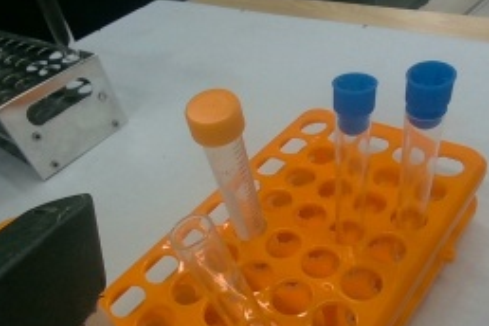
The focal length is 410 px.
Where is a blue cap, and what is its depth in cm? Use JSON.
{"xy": [353, 84], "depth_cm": 15.2}
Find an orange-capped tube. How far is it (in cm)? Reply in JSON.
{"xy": [215, 116], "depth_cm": 14.8}
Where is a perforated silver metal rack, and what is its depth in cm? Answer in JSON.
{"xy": [27, 93], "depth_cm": 33.6}
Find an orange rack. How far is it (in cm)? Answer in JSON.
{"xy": [340, 294], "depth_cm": 18.0}
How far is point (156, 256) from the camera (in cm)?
21.6
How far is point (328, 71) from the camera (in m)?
0.42
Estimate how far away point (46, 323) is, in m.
0.07
